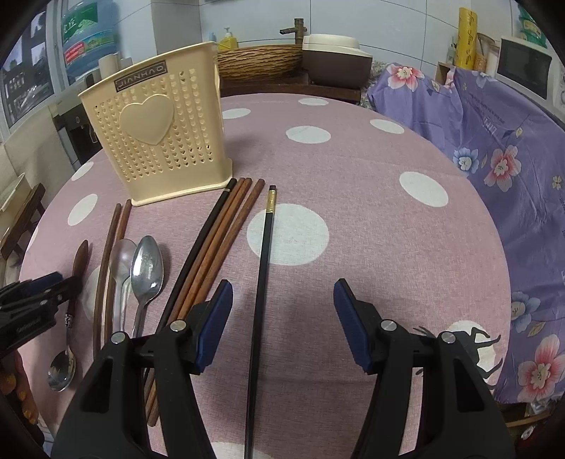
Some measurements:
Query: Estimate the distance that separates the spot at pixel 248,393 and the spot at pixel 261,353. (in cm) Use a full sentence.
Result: Measured point to point, the spot at pixel 248,393 and the spot at pixel 261,353 are 2.9 centimeters apart.
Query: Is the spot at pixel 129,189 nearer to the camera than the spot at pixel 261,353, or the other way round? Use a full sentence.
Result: Between the spot at pixel 129,189 and the spot at pixel 261,353, the nearer to the camera turns out to be the spot at pixel 261,353.
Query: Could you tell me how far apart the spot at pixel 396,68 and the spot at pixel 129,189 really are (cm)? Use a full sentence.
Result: Between the spot at pixel 396,68 and the spot at pixel 129,189, the distance is 80.6 centimeters.
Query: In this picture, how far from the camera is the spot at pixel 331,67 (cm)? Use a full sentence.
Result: The range from the camera to the spot at pixel 331,67 is 51.6 centimeters.
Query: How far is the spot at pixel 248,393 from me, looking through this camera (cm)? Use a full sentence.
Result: The distance from the camera to the spot at pixel 248,393 is 10.2 centimeters.
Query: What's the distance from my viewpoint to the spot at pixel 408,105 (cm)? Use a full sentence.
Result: The distance between the lens and the spot at pixel 408,105 is 51.7 centimeters.
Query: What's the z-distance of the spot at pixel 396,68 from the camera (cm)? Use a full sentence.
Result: From the look of it, the spot at pixel 396,68 is 50.7 centimeters from the camera.
